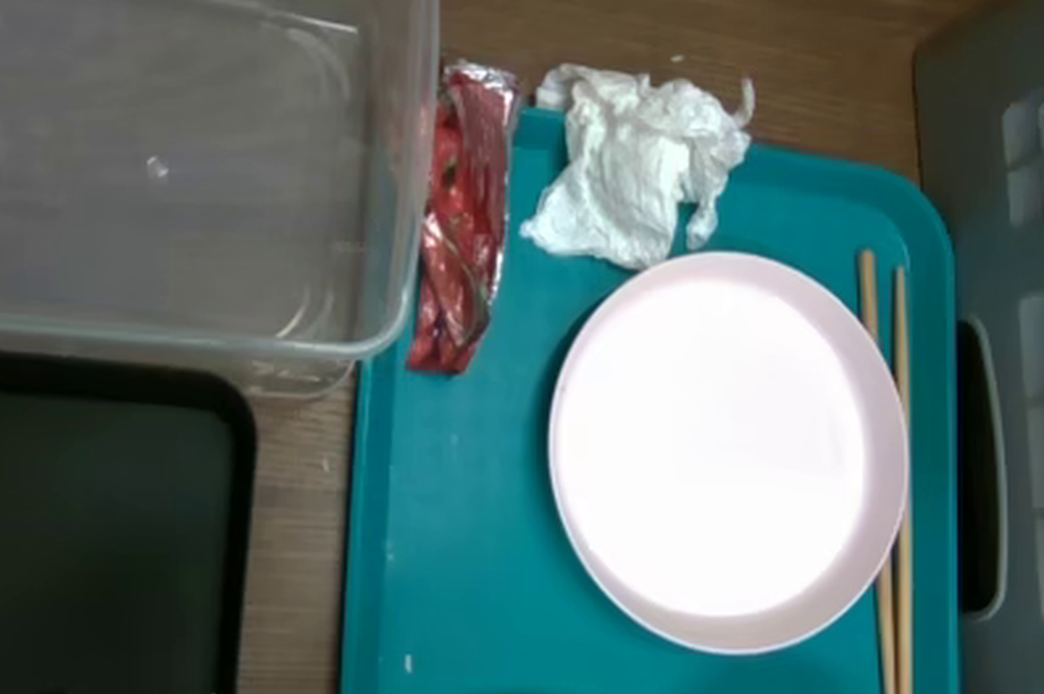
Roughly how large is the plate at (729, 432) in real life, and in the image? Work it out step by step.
Real span ≈ 19.0 cm
Edge pixels: (728, 253), (728, 653)
Span in the image = 653 - 253 = 400 px
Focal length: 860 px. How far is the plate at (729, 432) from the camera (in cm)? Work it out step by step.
Distance from the camera = focal length * real span / span in the image = 860 * 19.0 / 400 = 40.9 cm
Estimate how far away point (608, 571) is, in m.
0.393
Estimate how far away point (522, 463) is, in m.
0.392
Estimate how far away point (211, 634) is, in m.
0.351
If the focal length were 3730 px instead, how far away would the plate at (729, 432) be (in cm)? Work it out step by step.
Distance from the camera = focal length * real span / span in the image = 3730 * 19.0 / 400 = 177.2 cm
